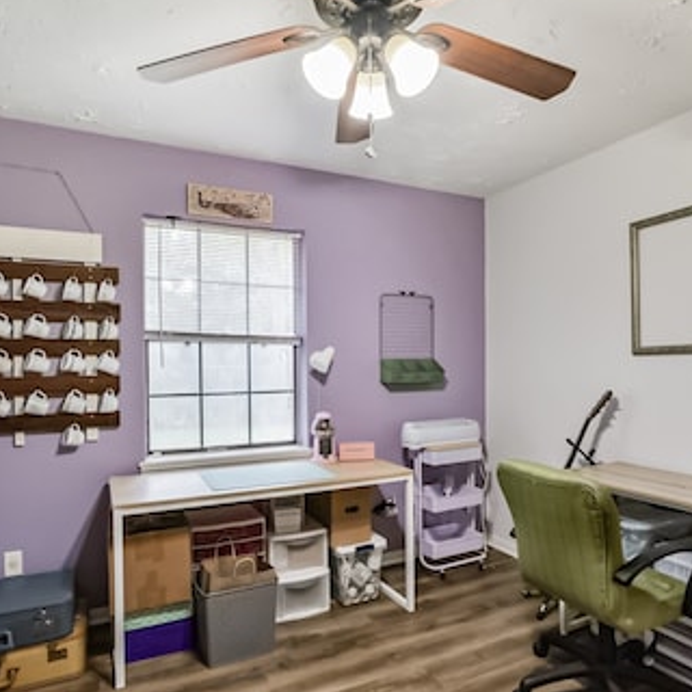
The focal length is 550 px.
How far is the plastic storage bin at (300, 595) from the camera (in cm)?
280.1
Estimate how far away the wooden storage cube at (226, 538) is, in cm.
266.4
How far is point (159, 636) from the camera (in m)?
2.407
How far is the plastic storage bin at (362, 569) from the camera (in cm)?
292.0
